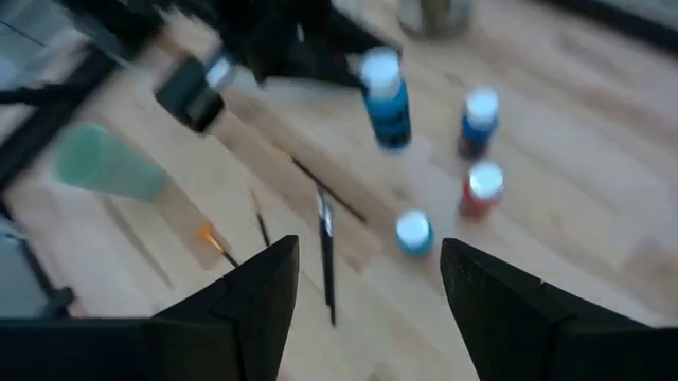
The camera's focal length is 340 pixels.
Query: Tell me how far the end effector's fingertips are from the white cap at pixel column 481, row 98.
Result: I estimate 253 millimeters.
